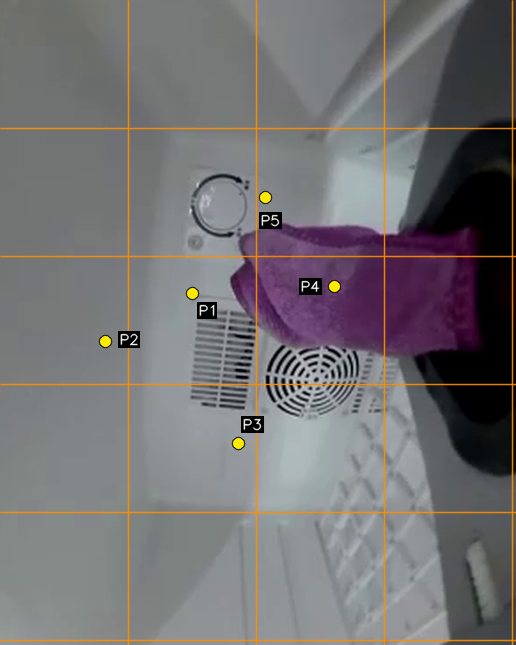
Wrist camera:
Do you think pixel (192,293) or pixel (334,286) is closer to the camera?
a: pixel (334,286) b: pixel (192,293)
a
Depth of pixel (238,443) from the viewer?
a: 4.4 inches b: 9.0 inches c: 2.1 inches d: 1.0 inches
b
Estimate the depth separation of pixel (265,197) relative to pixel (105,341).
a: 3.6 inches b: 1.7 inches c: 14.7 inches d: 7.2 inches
b
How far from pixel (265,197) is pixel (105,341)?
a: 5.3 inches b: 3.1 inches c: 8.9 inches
a
